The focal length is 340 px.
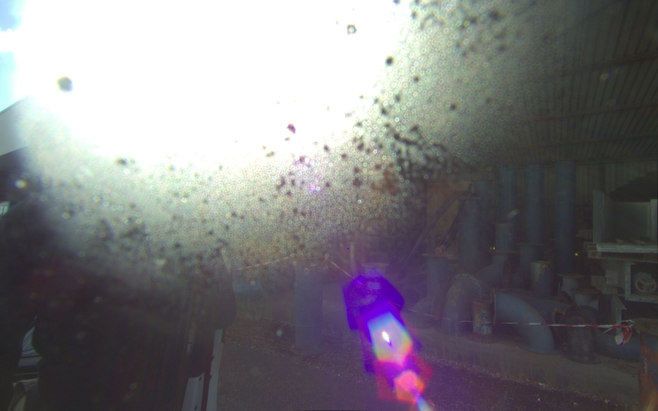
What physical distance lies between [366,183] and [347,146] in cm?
614

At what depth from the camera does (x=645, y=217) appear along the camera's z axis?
543 centimetres

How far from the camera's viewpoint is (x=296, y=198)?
16.3 metres

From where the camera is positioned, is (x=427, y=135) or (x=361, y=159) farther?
(x=361, y=159)

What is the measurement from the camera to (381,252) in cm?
1006

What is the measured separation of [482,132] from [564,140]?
3689 millimetres

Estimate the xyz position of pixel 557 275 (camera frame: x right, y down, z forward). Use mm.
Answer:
(4005, 1078, 5910)

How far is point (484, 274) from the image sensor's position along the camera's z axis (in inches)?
219

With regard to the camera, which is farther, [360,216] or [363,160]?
[360,216]

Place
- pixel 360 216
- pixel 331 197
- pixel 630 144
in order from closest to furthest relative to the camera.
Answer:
pixel 630 144, pixel 360 216, pixel 331 197

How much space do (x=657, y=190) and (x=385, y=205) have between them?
12552mm

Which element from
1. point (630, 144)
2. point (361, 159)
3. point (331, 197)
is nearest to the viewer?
point (630, 144)

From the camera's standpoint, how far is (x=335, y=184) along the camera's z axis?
21.8 meters

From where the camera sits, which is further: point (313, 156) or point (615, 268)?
point (313, 156)

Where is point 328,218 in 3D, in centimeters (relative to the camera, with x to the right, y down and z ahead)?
(-7, 31, 1802)

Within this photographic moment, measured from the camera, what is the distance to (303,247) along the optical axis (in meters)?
8.15

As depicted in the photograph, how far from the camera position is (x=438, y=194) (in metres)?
11.5

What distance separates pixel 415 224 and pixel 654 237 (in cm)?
1335

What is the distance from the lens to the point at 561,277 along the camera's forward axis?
19.8 feet

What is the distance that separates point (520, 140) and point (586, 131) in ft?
6.56

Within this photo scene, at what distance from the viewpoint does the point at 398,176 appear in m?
19.3

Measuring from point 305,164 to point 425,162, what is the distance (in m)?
6.47

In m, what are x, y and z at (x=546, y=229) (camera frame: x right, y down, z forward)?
(4.08, 0.32, 6.33)
